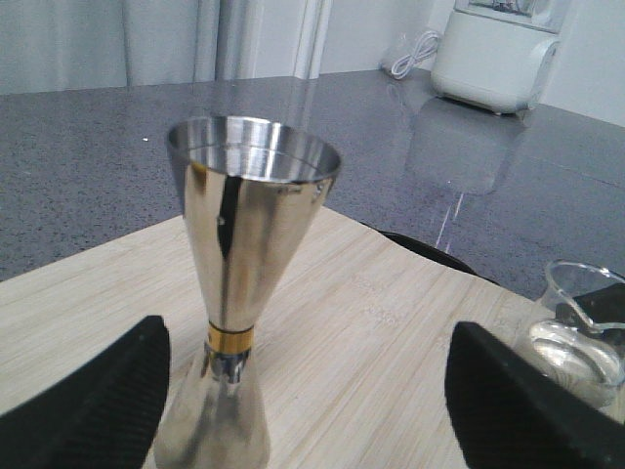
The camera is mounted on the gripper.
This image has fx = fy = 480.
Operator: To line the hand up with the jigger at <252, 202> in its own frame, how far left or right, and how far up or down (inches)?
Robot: Left: 0.5 inches; up: 1.4 inches.
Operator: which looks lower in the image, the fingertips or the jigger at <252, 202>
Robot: The fingertips.
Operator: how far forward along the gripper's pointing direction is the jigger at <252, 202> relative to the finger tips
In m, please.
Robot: Roughly 0.009 meters.
